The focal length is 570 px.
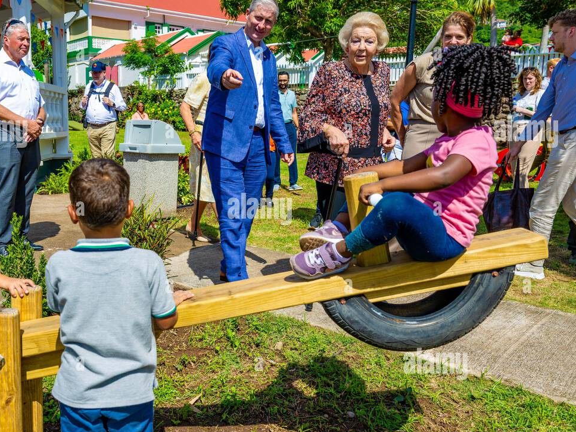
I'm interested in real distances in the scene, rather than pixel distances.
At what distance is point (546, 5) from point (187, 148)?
1882 centimetres

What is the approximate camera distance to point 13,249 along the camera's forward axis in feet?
12.5

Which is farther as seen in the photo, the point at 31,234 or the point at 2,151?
the point at 31,234

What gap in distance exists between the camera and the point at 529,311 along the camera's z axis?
4547 mm

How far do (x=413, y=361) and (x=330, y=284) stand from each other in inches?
62.1

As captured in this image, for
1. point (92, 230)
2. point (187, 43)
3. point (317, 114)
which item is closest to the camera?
point (92, 230)

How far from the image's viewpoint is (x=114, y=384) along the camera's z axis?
1.90m

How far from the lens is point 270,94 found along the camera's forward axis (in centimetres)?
463

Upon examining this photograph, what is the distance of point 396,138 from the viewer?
18.7 feet

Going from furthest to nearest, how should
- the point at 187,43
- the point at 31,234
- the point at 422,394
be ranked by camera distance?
1. the point at 187,43
2. the point at 31,234
3. the point at 422,394

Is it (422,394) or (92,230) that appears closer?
(92,230)

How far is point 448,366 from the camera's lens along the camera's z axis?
3557mm

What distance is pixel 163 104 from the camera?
23.8 metres

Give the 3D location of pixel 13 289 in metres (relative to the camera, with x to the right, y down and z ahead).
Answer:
(-1.07, 0.29, 2.18)

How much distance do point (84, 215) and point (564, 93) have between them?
4622 millimetres

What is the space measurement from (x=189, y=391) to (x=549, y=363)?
2.23 meters

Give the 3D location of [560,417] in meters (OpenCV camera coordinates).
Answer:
(1.41, 1.04, 3.00)

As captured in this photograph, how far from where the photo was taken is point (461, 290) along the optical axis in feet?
8.56

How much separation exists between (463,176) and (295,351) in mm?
1844

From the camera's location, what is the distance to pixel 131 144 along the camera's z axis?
7323mm

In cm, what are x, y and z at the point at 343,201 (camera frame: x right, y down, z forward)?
(43, -12, 452)

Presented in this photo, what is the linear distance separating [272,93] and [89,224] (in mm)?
2976

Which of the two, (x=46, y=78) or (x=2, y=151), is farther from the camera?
(x=46, y=78)
